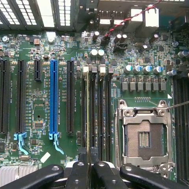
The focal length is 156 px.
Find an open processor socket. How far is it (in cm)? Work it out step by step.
Pixel: (144, 137)
Opposite edges: (121, 139), (171, 137)
Span in pixels = sqrt((171 - 121)**2 + (139 - 137)**2) = 50 px
True span ~ 6.7 cm
Distance = focal length * true span / span in pixels = 156 * 6.7 / 50 = 20.9 cm
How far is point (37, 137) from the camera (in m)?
0.194
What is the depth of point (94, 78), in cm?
19.6
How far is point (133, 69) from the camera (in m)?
0.207
